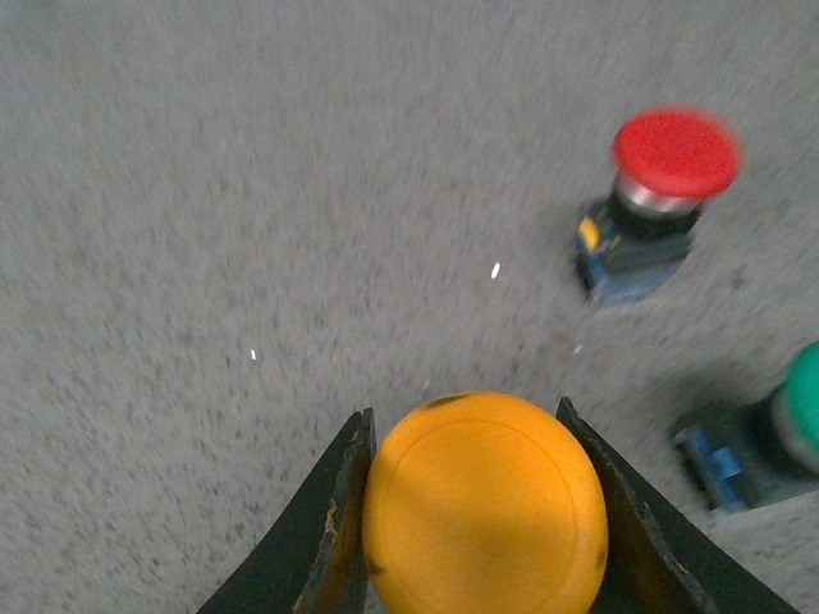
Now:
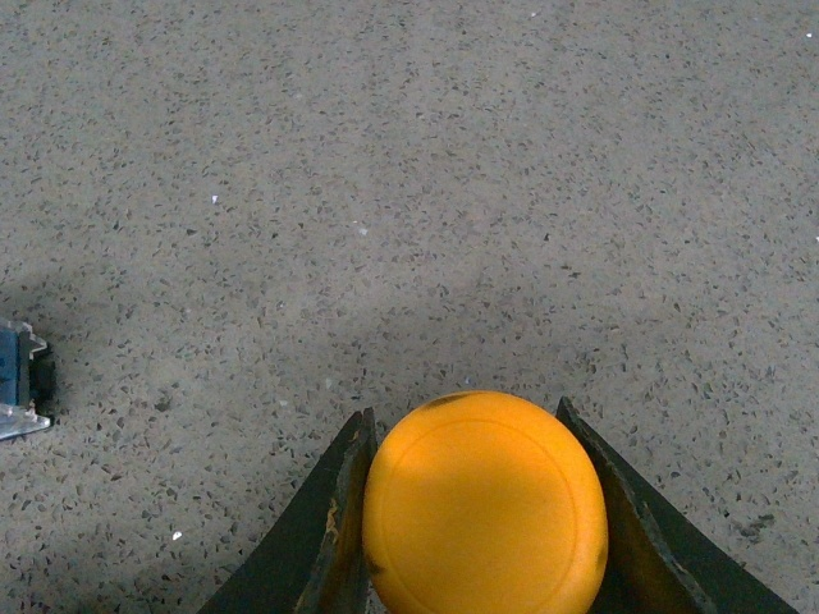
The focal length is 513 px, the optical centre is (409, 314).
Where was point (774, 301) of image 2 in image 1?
out of view
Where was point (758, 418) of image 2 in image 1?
out of view
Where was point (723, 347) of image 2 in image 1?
out of view
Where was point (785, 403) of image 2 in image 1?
out of view
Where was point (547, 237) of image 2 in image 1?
out of view
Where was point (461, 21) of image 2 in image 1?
out of view
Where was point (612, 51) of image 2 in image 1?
out of view
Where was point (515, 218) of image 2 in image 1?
out of view
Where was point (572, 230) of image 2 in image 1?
out of view
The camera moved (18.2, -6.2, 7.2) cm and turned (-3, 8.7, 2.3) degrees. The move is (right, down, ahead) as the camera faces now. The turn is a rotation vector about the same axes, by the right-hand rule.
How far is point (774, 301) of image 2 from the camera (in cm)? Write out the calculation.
Match in image 1: out of view, so can't triangulate
Depth ~ 18.6 cm
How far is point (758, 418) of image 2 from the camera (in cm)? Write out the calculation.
Match in image 1: out of view, so can't triangulate
Depth ~ 16.7 cm
